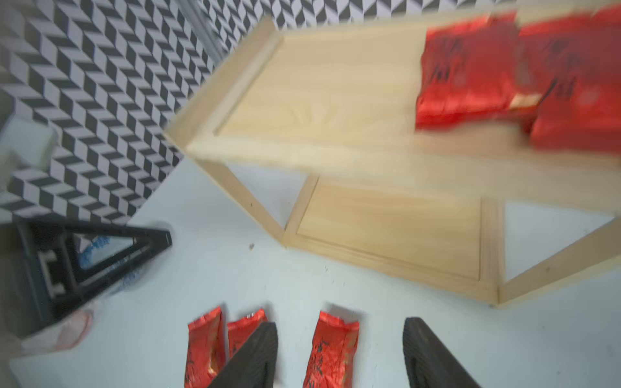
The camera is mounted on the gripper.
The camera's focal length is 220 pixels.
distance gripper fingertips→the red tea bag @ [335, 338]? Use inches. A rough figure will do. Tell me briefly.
It's 8 inches.
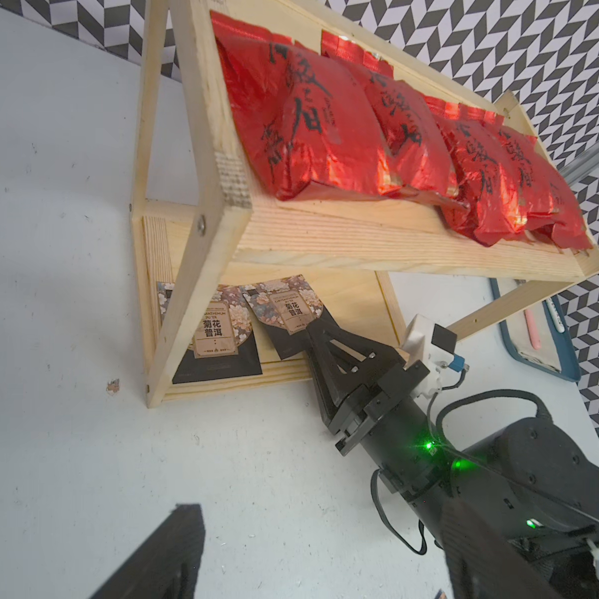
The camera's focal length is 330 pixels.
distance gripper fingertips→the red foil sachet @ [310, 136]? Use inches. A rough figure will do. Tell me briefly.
It's 4 inches.
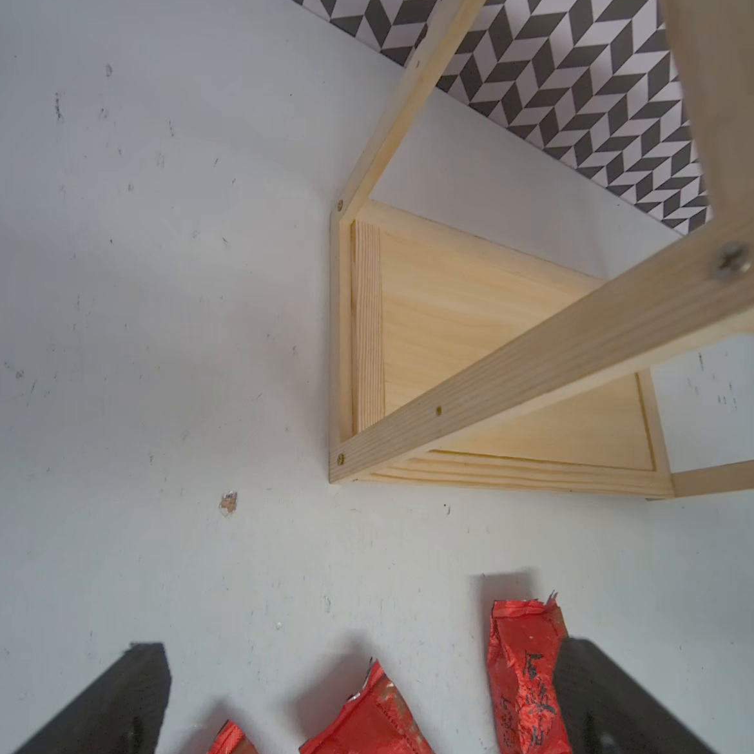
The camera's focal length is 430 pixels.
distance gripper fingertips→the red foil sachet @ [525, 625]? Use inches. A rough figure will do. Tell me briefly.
It's 9 inches.
